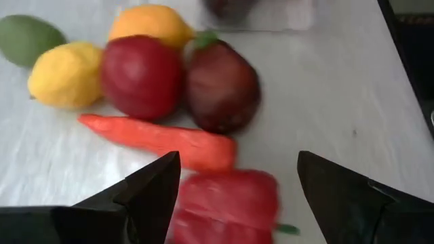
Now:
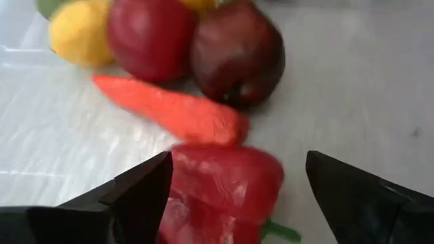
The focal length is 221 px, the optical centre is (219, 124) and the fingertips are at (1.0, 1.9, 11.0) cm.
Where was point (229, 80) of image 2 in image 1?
[223, 115]
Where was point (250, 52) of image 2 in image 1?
[240, 92]
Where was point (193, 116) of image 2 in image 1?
[194, 148]
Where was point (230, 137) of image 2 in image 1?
[228, 161]
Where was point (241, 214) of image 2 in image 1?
[251, 224]
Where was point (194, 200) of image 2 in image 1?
[208, 219]
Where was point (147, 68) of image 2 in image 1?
[144, 108]
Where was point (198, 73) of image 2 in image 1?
[195, 111]
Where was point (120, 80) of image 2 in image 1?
[115, 121]
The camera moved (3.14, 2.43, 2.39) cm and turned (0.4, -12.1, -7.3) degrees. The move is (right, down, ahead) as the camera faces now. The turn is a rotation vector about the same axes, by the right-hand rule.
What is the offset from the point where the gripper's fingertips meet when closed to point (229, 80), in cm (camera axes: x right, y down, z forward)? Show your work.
Match in image 1: (223, 115)
Lens distortion: small
Without the rotation = (223, 115) rotated by (-0.4, 12.1, 7.3) degrees = (272, 120)
Disparity in x = 272 - 229 = 43 px
Pixels from centre = 272 - 219 = 53 px
Depth = (focal length × move right - pixels from centre × move ahead) / disparity = (221 × 3.14 - 53 × 2.39) / 43 = (693.94 - 126.67) / 43 = 567.27 / 43 = 13.2 cm
Right of the camera = (x - centre x) × depth / focal length = (229 - 219) × 13.2 / 221 = 0.6 cm
Down from the camera = (y - centre y) × depth / focal length = (80 - 124) × 13.2 / 221 = -2.6 cm
Offset = (right, down, depth) - fingertips = (0.6, -2.6, 13.2) - (1.0, 1.9, 11.0) = (-0.4, -4.5, 2.2) cm
Between the fingers? no
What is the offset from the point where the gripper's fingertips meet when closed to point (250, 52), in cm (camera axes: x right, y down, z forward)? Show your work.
Match in image 1: (240, 92)
Lens distortion: small
Without the rotation = (240, 92) rotated by (-0.4, 12.1, 7.3) degrees = (293, 98)
Disparity in y = 98 - 52 = 46 px
Pixels from centre = 98 - 124 = -26 px
Depth = (focal length × move down - pixels from centre × move ahead) / disparity = (221 × 2.43 - (-26) × 2.39) / 46 = (537.03 - (-62.14)) / 46 = 599.17 / 46 = 13.0 cm
Right of the camera = (x - centre x) × depth / focal length = (250 - 219) × 13.0 / 221 = 1.8 cm
Down from the camera = (y - centre y) × depth / focal length = (52 - 124) × 13.0 / 221 = -4.2 cm
Offset = (right, down, depth) - fingertips = (1.8, -4.2, 13.0) - (1.0, 1.9, 11.0) = (0.8, -6.1, 2.0) cm
Between the fingers? no
